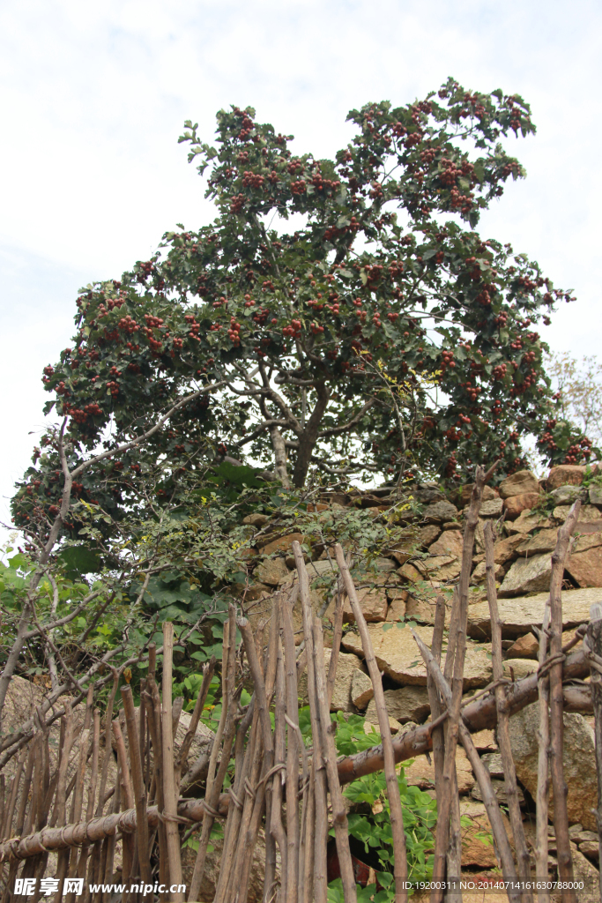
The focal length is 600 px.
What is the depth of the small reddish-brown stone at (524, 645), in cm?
312.7
